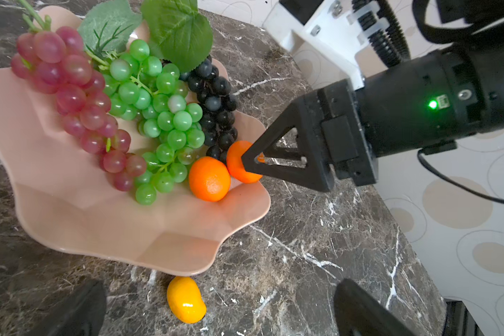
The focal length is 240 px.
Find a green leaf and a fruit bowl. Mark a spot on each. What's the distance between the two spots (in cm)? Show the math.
Green leaf: pixel (180, 30), depth ≈ 23.0 cm
Fruit bowl: pixel (75, 214), depth ≈ 16.7 cm
Offset across the image ≈ 16.7 cm
Depth offset = 23.0 − 16.7 = 6.3 cm
Total distance = √(offset across the image² + depth offset²) = √(16.7² + 6.3²) = 17.8 cm
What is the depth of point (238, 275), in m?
0.26
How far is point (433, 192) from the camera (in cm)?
51.9
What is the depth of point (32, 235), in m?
0.12
